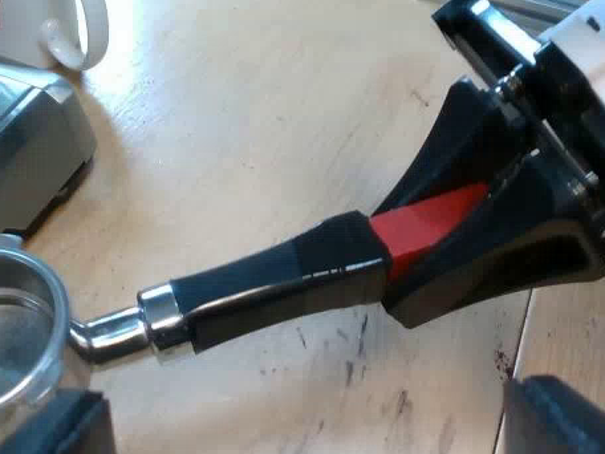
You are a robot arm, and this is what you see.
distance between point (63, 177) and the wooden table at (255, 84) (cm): 15.5
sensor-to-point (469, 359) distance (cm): 38.2
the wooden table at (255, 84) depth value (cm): 51.6
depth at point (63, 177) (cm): 40.9
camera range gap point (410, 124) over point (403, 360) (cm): 12.6
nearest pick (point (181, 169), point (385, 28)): point (181, 169)
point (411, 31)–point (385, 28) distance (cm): 1.9
